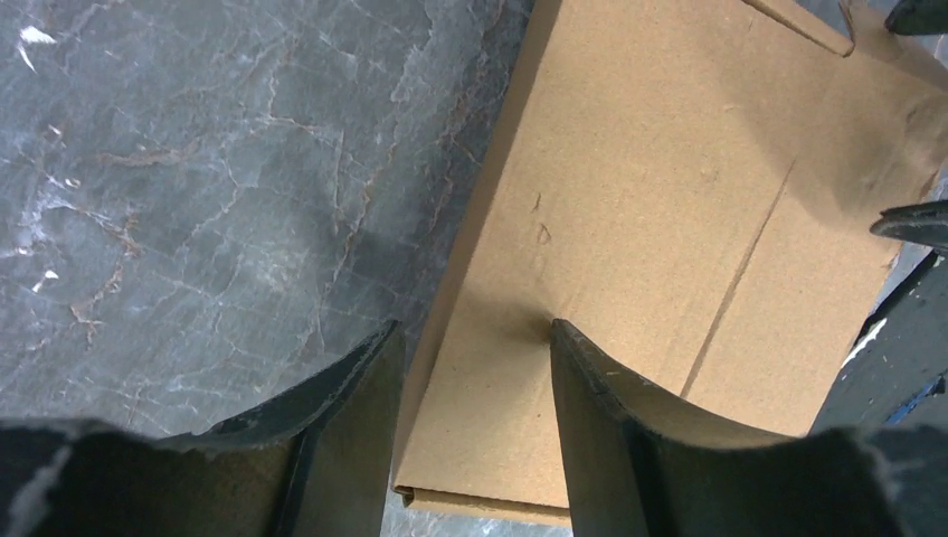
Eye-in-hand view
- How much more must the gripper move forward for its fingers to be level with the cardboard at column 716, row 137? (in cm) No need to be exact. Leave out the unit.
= 4
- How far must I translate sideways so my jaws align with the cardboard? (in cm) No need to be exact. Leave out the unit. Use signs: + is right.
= +7
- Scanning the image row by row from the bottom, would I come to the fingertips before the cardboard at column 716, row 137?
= yes
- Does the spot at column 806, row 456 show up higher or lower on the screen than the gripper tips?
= lower
